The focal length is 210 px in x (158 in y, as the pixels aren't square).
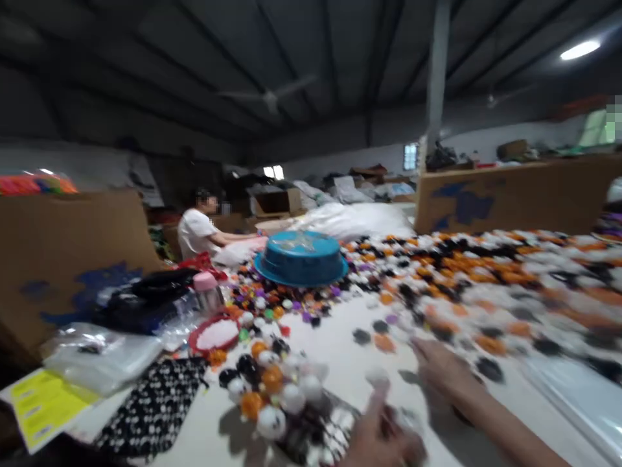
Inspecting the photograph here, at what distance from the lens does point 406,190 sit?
137.41 inches

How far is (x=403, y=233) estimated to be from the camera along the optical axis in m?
1.063

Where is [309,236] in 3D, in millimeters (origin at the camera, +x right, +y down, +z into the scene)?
(-11, 14, 851)

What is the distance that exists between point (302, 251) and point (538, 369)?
0.617m

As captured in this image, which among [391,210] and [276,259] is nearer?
[276,259]

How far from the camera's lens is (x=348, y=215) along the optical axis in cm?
130.1

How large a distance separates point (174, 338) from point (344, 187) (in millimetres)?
3739

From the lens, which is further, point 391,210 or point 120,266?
point 391,210

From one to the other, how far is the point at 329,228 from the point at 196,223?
89.8 cm

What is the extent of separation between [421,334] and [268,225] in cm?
142.5

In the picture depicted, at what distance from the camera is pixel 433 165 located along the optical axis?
2.282m

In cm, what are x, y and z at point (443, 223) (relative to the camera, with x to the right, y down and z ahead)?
(74.8, -7.4, 131.0)

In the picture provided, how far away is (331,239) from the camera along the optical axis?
877 mm

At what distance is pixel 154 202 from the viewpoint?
14.713 feet

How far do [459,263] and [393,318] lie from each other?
43.3cm

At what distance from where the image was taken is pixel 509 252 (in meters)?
0.847

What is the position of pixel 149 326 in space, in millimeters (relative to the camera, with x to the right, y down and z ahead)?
(-479, 367, 543)

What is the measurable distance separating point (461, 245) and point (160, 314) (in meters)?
1.140

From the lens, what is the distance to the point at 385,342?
1.795ft

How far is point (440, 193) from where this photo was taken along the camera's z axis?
1202 millimetres
